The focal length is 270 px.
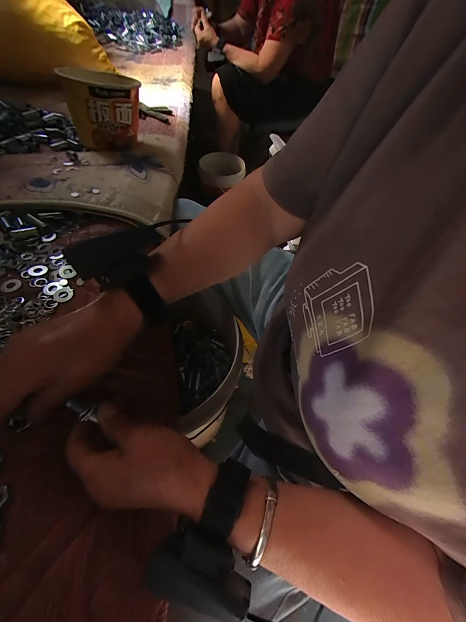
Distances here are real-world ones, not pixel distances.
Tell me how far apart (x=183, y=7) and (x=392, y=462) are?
198.0 cm

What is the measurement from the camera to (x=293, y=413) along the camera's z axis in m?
0.295

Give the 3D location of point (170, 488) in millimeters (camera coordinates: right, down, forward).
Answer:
(-47, 132, 201)

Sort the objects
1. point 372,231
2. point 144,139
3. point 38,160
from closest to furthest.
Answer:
point 372,231
point 38,160
point 144,139

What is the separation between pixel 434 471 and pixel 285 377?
17.2 centimetres

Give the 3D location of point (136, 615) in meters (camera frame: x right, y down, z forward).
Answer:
(-0.066, 0.207, 0.183)

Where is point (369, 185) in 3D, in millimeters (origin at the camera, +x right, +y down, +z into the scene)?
(96, -88, 189)

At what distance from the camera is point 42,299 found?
319mm

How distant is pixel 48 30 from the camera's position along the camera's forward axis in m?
0.699

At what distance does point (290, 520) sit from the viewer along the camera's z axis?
0.646 feet

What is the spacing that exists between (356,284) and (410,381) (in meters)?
0.073

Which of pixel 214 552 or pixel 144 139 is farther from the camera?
pixel 144 139

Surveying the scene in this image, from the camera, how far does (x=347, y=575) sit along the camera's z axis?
0.177m

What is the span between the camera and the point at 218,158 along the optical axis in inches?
48.80

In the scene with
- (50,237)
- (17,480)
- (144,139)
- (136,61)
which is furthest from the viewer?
(136,61)

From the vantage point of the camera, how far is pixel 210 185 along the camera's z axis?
3.573 feet

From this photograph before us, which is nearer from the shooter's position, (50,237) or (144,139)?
(50,237)

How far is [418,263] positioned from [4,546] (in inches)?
12.94

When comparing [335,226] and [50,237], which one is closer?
[335,226]

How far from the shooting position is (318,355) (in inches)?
8.52

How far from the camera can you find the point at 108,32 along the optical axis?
1.144 meters

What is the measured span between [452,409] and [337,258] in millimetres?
121

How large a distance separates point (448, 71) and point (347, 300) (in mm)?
136
